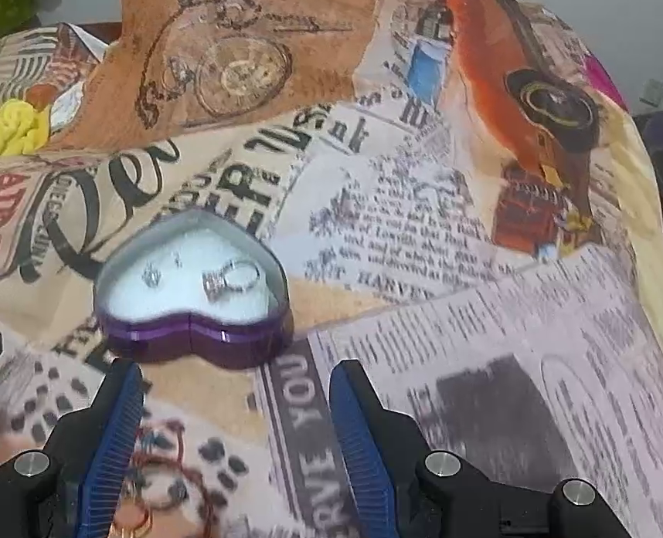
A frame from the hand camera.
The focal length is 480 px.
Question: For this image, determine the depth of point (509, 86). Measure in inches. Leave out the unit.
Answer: 23.5

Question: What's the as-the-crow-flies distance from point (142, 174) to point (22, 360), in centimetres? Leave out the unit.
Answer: 19.4

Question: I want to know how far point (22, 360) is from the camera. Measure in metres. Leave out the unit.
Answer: 0.222

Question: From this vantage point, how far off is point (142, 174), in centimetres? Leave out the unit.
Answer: 36.4

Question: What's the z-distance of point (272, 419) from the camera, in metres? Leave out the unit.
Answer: 0.220

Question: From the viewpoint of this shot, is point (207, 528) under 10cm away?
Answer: No.

